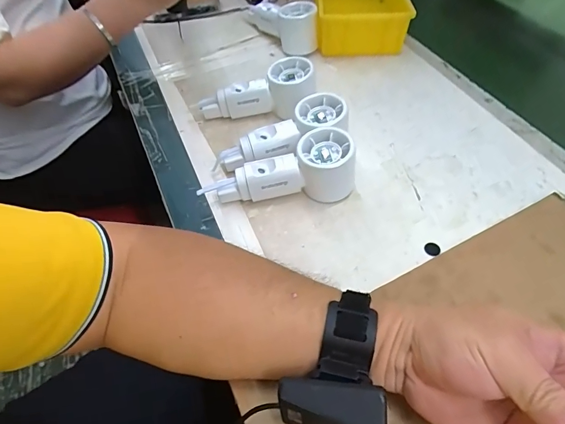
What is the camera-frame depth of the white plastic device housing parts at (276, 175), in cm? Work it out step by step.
Edge pixels: (197, 191), (352, 190)
Real size across the line of sight ≈ 16.1 cm
Apparent size = √((352 − 197)² + (191 − 190)²) = 155 px
Focal length ≈ 390 px
Depth = focal length × real size / apparent size = 390 × 16.1 / 155 = 40.5 cm
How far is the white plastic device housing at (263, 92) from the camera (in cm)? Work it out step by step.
Edge pixels: (205, 119), (313, 65)
Real size across the line of sight ≈ 15.6 cm
Apparent size = √((313 − 205)² + (119 − 65)²) = 121 px
Depth = focal length × real size / apparent size = 390 × 15.6 / 121 = 50.3 cm
